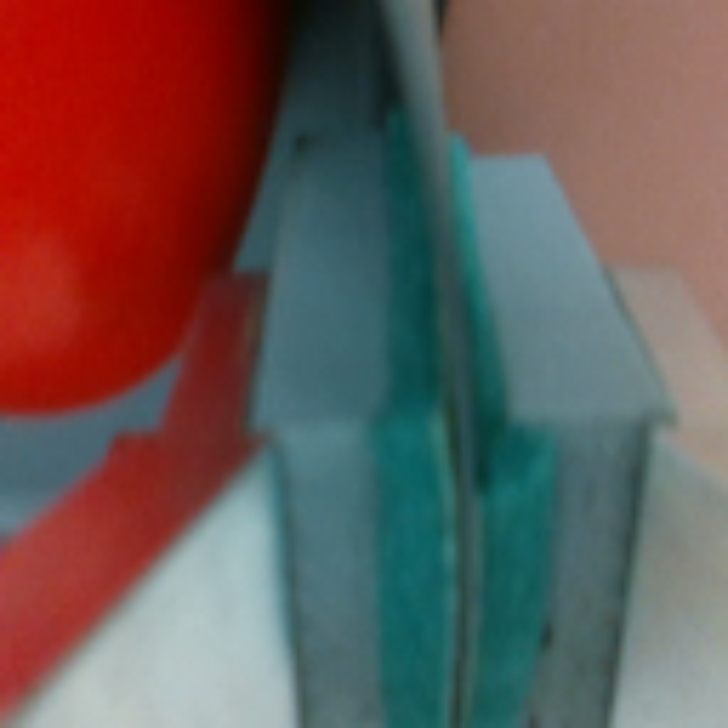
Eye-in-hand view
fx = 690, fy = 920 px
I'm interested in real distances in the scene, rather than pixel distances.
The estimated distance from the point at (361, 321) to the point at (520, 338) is 14 mm.
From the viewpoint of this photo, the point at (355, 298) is 67 mm away.
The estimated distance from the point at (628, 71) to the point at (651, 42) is 6 mm.
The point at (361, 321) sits 64 mm from the camera.
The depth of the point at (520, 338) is 62 mm.
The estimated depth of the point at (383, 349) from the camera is 61 mm.
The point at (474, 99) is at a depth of 142 mm.
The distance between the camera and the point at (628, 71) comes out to 143 mm.
